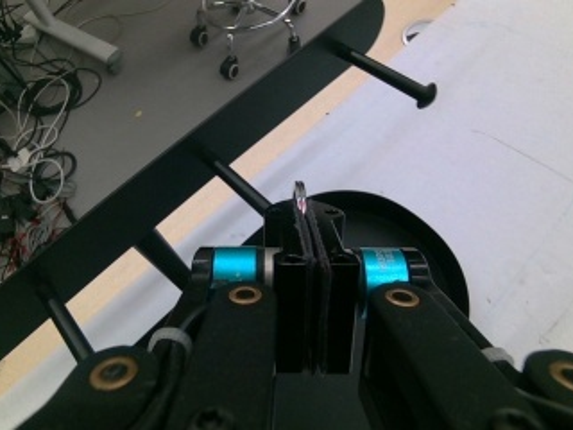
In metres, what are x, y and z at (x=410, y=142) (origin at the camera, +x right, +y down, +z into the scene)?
(0.110, -0.065, 0.354)

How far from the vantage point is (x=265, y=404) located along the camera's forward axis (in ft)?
0.161

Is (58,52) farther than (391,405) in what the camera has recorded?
Yes

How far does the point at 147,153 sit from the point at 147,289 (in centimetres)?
99.8

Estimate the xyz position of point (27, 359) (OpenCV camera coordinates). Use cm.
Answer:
(-21.3, 11.8, 30.4)

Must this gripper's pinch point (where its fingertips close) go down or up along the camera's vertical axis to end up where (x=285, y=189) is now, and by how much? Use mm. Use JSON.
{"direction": "up", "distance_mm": 30}

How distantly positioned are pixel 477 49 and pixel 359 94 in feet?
0.427

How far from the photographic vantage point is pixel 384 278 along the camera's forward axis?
0.085m

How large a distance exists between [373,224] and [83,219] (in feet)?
0.781

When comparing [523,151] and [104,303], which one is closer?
[104,303]

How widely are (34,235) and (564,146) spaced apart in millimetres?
1301

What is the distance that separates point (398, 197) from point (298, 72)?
0.213 m

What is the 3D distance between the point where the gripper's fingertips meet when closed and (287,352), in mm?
36

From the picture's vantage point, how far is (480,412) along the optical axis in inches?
1.91

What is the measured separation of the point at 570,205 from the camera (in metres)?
0.316

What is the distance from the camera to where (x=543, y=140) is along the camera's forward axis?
345mm

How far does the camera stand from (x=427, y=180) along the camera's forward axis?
0.336m

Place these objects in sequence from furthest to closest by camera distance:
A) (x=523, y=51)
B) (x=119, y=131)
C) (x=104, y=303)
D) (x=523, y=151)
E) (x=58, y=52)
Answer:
(x=58, y=52) → (x=119, y=131) → (x=523, y=51) → (x=523, y=151) → (x=104, y=303)

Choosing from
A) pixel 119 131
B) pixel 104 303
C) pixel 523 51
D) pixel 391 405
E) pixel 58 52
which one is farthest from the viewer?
pixel 58 52

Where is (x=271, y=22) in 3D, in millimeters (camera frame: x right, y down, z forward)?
(-56, -687, 1381)

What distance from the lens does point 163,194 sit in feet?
0.423

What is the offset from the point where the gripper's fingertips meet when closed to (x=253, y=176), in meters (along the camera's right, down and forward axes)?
(-0.033, -0.043, 0.241)

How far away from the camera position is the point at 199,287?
0.082 metres

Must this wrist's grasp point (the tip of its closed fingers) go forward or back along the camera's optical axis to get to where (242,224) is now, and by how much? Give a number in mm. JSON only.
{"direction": "forward", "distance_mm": 216}

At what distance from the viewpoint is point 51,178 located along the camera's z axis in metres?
1.211

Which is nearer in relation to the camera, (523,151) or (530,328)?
(530,328)

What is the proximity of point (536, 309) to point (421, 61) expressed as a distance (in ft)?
0.826
